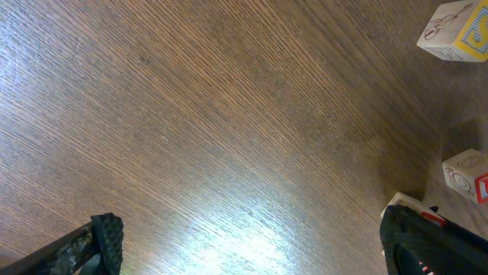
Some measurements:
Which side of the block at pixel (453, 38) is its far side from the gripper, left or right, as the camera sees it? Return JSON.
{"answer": "right"}
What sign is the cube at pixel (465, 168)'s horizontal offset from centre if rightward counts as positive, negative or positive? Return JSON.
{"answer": "positive"}
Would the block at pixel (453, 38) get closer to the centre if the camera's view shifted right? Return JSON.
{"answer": "yes"}
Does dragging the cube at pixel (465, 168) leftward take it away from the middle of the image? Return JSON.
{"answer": "no"}
